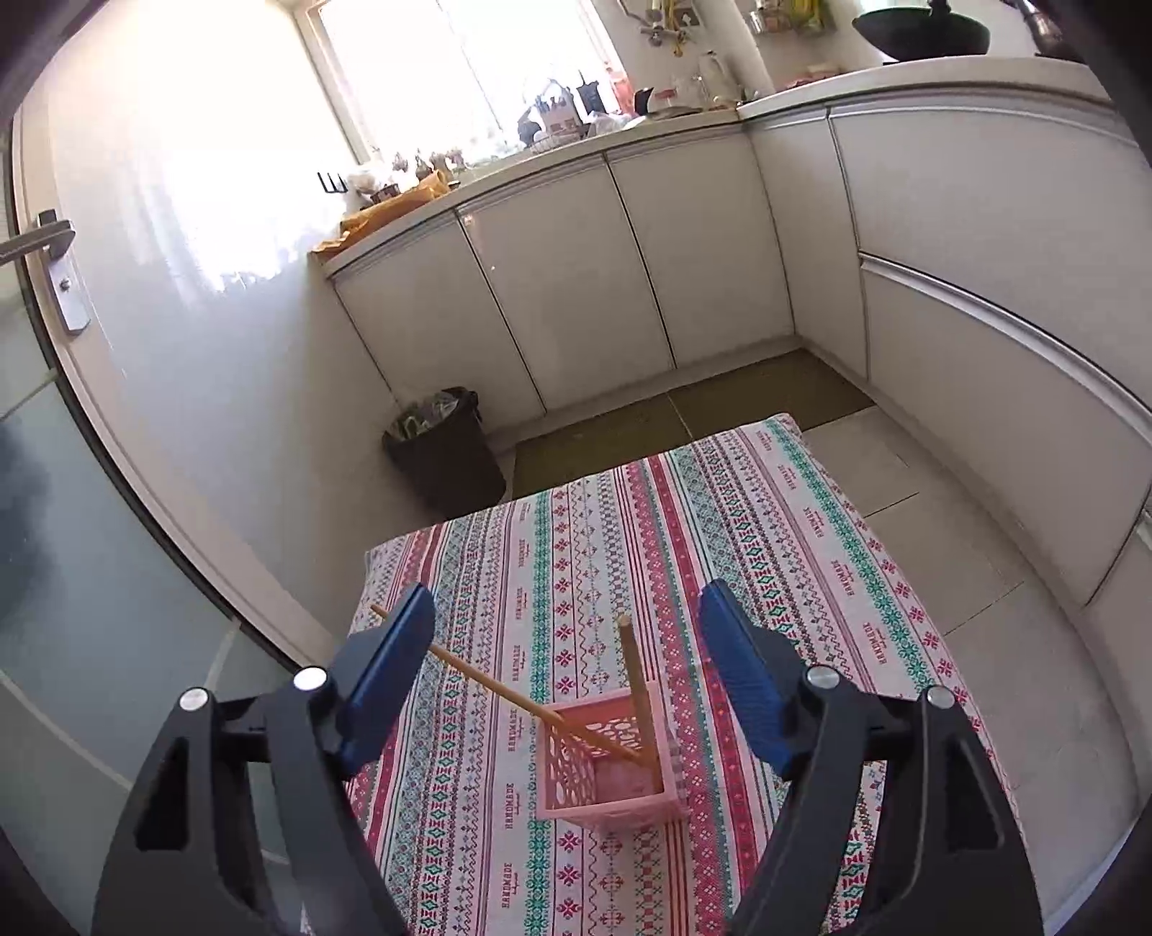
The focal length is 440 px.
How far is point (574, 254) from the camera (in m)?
1.038
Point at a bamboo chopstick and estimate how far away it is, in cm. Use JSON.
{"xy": [453, 661], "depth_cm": 23.3}
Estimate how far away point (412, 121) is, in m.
1.253
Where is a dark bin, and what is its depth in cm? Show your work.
Pixel: (450, 466)
Endpoints: (414, 487), (484, 436)
Apparent size = sqrt((484 - 414)^2 + (487 - 436)^2) = 87 px
True size: about 23.3 cm
Depth = focal length * true size / apparent size = 440 * 23.3 / 87 = 117.8 cm
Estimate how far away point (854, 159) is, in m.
0.531
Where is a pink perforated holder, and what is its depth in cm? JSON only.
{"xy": [590, 788], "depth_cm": 26.4}
